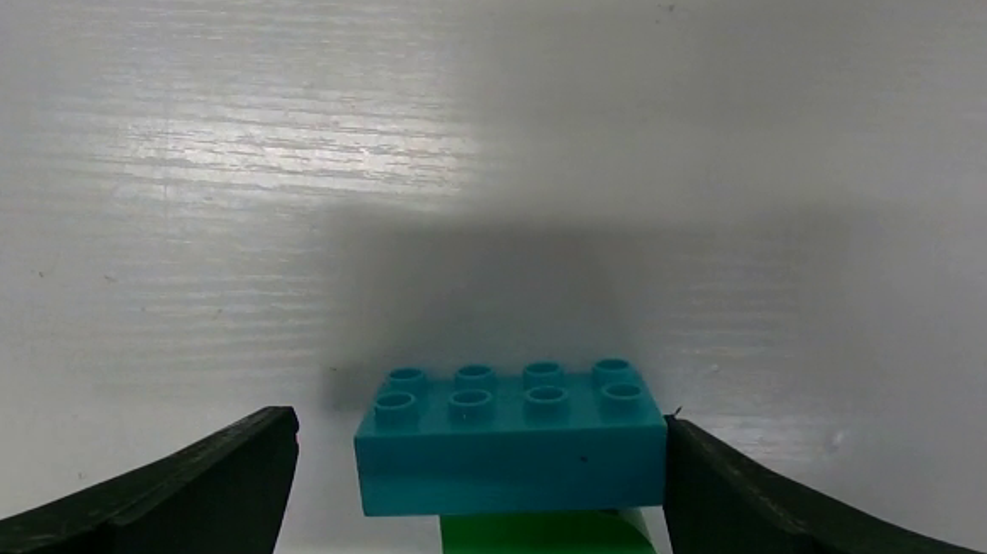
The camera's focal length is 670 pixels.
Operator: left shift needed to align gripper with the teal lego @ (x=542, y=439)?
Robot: No.
